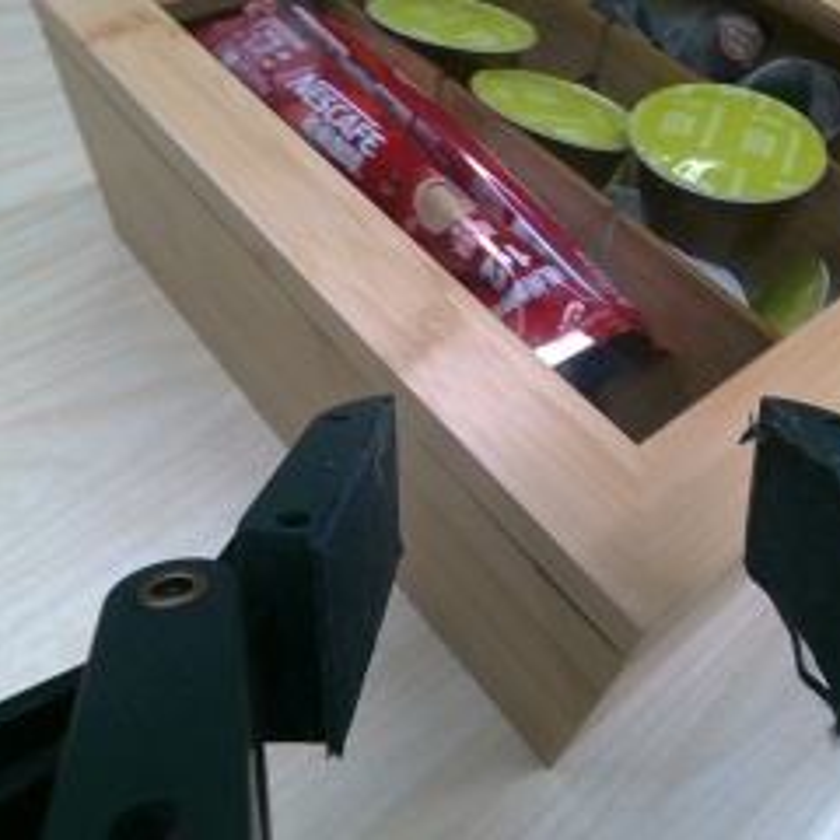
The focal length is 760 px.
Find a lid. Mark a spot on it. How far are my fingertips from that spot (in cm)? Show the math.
Where the fingertips would meet: pixel (583, 463), depth ≈ 11.2 cm
Lid: pixel (729, 145), depth ≈ 19.9 cm
Forward = object depth − fingertip depth = 19.9 − 11.2 = 8.7 cm
Right of the fingertips ≈ 4.7 cm
Down from the fingertips ≈ -7.9 cm
Distance = √(forward² + right² + down²) = √(8.7² + 4.7² + (-7.9)²) = 12.7 cm
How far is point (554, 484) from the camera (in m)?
0.12
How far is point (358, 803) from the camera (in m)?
0.17
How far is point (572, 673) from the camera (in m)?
0.14
